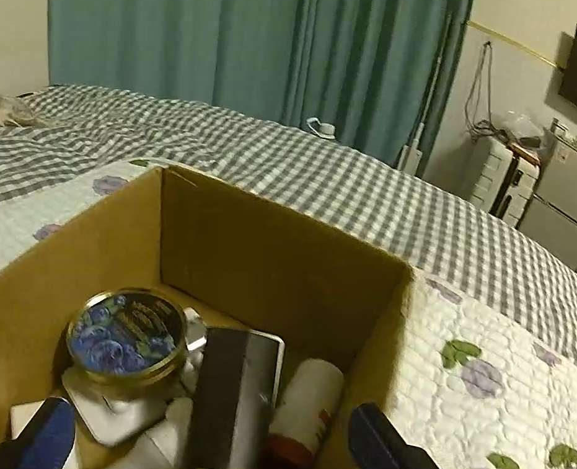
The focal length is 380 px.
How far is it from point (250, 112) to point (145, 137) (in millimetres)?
1499

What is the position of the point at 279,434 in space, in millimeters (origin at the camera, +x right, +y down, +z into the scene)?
(-2, 110, 192)

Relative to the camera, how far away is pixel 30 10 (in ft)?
2.13

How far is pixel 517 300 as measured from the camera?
1.304 ft

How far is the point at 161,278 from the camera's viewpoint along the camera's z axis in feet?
1.02

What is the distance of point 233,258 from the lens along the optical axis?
27.6cm

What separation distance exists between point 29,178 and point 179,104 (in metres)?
0.40

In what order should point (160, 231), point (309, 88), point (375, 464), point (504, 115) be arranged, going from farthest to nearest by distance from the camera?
point (309, 88)
point (504, 115)
point (160, 231)
point (375, 464)

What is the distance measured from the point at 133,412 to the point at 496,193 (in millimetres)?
1792

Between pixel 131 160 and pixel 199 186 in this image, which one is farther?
pixel 131 160

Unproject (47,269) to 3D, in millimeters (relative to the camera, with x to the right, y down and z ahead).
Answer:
(-132, 16, 180)

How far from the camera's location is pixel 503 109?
177.8cm

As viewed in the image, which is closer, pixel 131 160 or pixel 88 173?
pixel 88 173

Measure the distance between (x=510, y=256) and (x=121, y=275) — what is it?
0.48m

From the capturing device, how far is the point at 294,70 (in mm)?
2184

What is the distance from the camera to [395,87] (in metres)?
2.07

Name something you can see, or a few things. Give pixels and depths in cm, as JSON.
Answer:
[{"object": "open cardboard box", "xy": [276, 255], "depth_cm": 26.0}, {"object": "black tube", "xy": [226, 441], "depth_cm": 16.0}, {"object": "red-and-white can", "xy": [307, 410], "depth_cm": 20.8}, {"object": "white flat block", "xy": [114, 416], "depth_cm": 19.0}, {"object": "round blueberry candy tin", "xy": [127, 339], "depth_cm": 20.3}]

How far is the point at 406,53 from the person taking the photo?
1.97m
